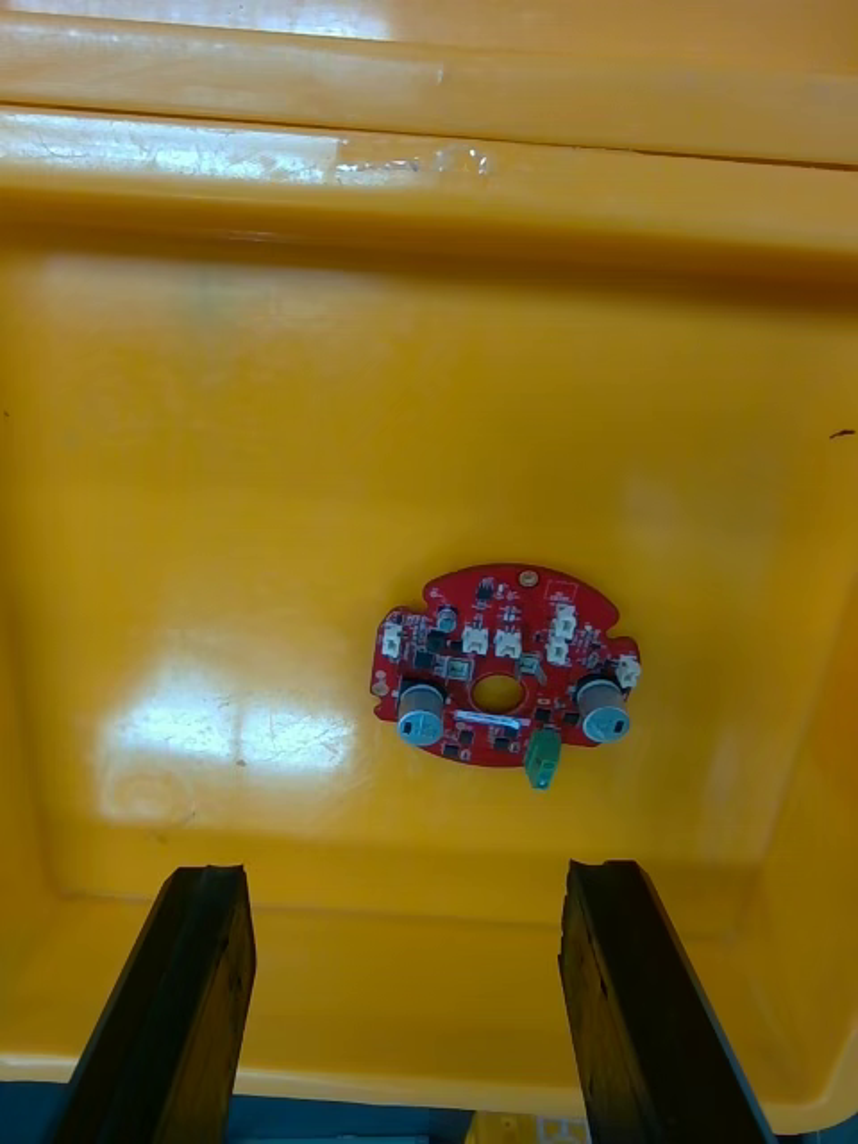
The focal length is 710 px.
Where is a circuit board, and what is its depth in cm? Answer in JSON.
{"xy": [553, 637], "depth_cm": 23.4}
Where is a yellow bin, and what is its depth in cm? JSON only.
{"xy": [260, 340], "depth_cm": 21.4}
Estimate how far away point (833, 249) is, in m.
0.151
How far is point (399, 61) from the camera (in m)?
0.137
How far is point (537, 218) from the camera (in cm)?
14.8
